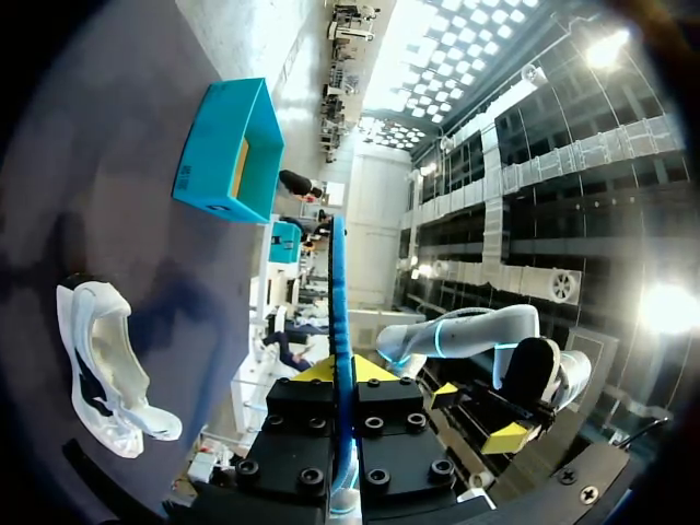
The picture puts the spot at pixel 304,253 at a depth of 14.8 feet.
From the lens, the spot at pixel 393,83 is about 16.1 feet away.
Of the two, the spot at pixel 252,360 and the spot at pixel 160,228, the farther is the spot at pixel 252,360.
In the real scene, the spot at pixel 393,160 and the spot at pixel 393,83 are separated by 9.8 feet, point to point.
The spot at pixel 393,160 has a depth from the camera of 24.7 feet.
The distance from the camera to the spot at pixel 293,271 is 14.9 feet.
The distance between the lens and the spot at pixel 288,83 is 9.9 feet.
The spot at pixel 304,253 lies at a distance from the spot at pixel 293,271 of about 1.4 feet.
